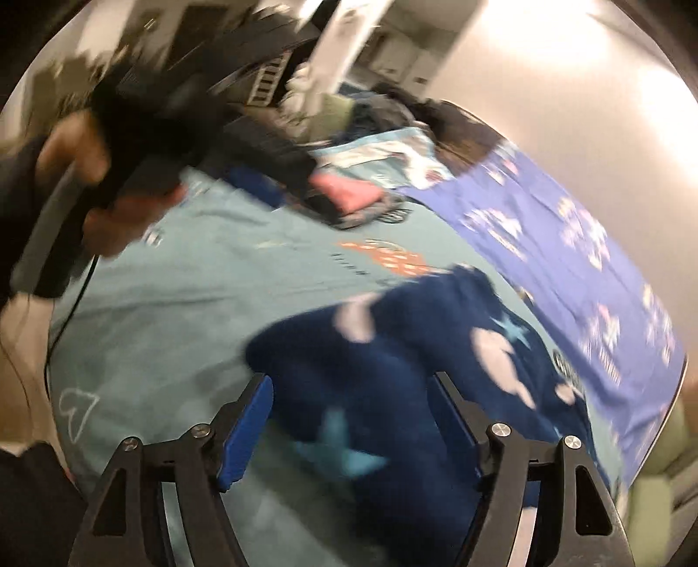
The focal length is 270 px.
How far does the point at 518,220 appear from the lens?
2.947 ft

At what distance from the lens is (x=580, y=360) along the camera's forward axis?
0.573 metres

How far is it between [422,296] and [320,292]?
103 mm

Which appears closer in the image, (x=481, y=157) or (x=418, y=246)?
(x=418, y=246)

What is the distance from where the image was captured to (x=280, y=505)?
0.106 meters

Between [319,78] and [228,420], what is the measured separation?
3.161 m

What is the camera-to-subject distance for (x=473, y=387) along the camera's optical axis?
0.547 ft

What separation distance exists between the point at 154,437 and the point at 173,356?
61 millimetres

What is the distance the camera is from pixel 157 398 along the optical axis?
12.4cm

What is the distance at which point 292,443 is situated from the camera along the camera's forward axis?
0.131 meters

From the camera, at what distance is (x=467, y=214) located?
877 mm

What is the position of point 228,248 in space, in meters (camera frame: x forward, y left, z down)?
(0.296, 0.149, -0.072)

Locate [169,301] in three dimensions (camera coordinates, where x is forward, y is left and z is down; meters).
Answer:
(0.185, 0.151, -0.005)

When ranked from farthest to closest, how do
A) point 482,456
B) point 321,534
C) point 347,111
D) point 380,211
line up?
point 347,111, point 380,211, point 321,534, point 482,456

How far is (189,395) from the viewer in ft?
0.444

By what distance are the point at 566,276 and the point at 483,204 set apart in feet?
1.434

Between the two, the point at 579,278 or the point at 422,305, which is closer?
the point at 422,305
